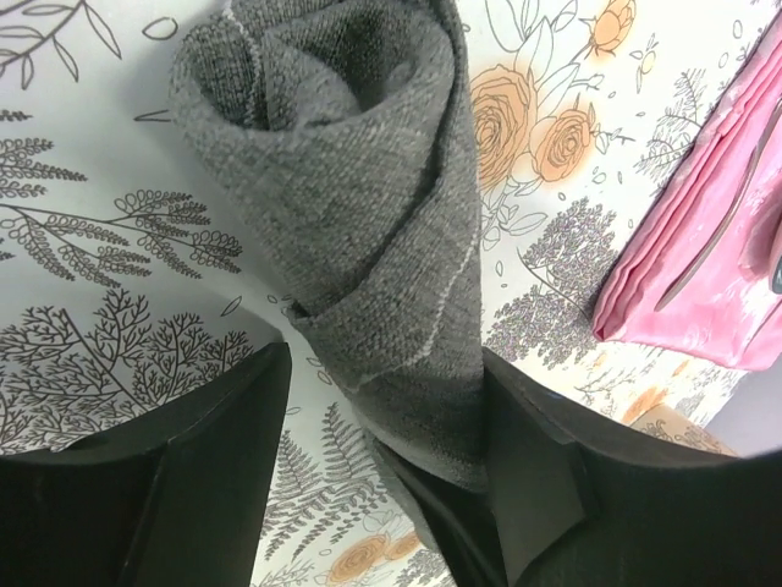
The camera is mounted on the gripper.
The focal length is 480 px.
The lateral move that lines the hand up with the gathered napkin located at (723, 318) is 282 mm right.
